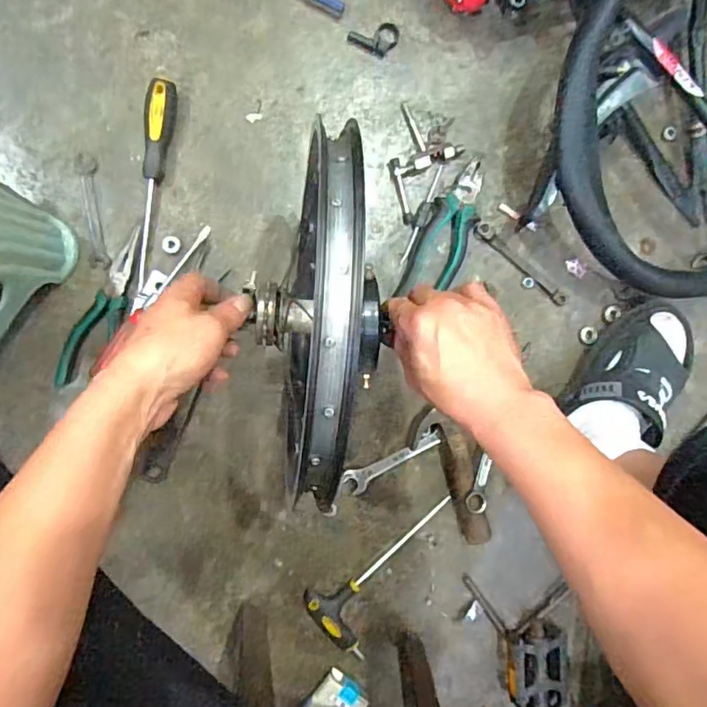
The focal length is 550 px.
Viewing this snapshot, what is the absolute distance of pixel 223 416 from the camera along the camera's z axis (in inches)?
24.11

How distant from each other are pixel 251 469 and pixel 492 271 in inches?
14.26

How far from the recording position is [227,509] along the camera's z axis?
0.621 meters

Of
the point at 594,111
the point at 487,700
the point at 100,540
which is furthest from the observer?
the point at 487,700

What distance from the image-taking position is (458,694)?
672mm

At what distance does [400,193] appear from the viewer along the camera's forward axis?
24.64 inches

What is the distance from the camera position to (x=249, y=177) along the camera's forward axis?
23.37 inches

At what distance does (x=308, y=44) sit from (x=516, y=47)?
0.241 metres

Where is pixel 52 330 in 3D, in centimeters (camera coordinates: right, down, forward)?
(-32.1, -2.5, 58.5)

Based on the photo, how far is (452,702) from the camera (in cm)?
67.0

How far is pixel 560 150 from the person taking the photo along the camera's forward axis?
22.00 inches

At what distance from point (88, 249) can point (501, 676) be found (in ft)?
2.293

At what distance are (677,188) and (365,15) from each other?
1.397 ft

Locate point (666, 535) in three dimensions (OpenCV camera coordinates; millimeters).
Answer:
(163, 95, 285)

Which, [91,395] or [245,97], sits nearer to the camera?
[91,395]

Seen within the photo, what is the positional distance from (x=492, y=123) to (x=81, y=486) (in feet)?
1.872

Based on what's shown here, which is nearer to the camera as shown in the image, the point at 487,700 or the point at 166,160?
the point at 166,160

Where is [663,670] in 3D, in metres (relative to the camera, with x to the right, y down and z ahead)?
(0.146, 0.149, 0.258)

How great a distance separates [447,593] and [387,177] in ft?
1.628

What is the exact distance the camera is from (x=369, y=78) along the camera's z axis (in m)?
0.616

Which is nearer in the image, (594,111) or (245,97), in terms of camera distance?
(594,111)

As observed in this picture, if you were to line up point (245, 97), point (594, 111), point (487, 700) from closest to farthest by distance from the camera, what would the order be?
point (594, 111) < point (245, 97) < point (487, 700)

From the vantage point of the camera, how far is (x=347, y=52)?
2.005 ft
